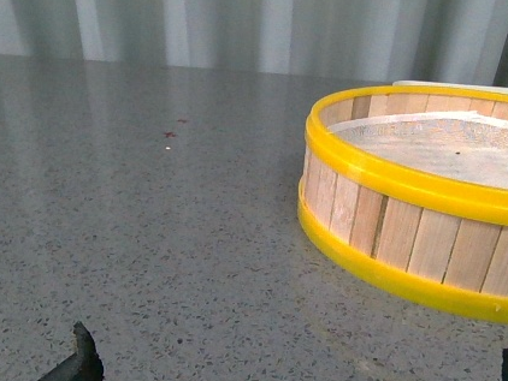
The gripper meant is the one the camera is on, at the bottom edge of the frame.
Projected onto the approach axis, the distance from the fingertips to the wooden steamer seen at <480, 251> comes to 11.5cm.
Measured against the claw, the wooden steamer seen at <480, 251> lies right.
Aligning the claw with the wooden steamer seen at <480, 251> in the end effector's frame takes 9.5cm to the right and 3.6cm down.
